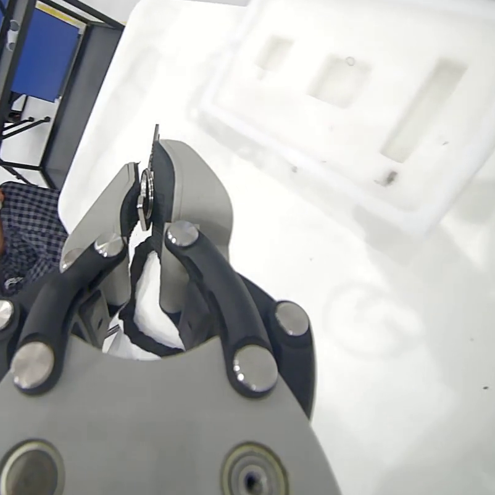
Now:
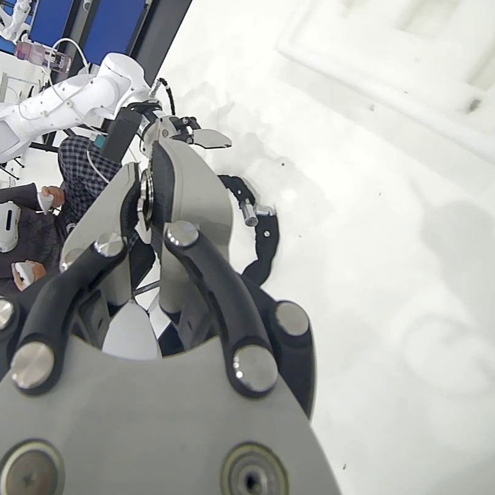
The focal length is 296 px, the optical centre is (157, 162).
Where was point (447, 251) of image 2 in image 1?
[377, 322]
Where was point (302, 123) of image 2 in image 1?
[231, 182]
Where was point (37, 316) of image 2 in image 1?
on the gripper
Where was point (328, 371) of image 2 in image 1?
hidden
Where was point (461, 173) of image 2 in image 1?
[383, 242]
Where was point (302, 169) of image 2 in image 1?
[234, 231]
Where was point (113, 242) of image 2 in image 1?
on the gripper
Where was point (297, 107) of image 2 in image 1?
[225, 164]
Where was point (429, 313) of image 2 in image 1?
[366, 387]
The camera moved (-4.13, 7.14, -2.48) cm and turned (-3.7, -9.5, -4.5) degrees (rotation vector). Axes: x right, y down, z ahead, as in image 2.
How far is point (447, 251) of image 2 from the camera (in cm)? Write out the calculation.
Same point in image 1: (377, 322)
Lens distortion: too large to triangulate
Depth by eye ≈ 27.2 cm
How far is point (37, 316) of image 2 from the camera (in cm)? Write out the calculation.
Same point in image 1: it moves with the camera, so can't triangulate
Depth by eye ≈ 6.5 cm
